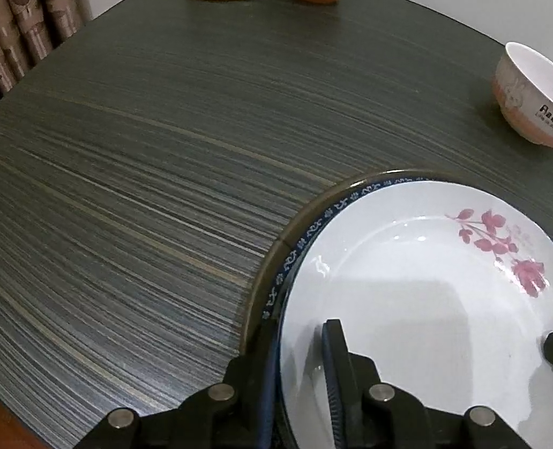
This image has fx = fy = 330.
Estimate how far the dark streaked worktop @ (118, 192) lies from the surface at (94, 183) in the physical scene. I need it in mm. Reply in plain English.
Approximately 21mm.
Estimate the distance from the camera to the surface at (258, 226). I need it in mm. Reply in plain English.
Its depth is about 178mm.
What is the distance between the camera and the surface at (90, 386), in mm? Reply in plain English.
Approximately 131mm.
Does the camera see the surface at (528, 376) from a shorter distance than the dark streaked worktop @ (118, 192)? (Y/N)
Y
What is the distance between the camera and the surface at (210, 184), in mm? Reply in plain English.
It's about 189mm away.
